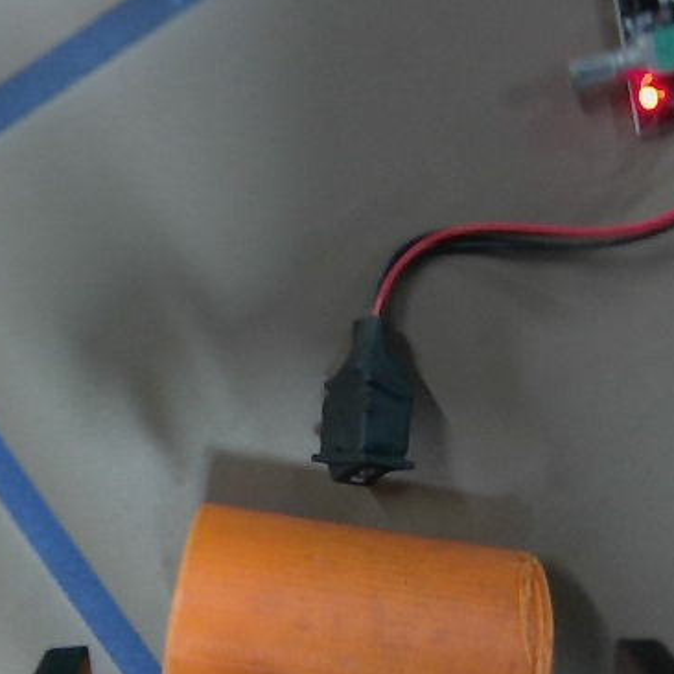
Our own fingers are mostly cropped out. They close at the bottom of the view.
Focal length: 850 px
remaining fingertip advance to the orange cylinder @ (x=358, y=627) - 0.9 inches
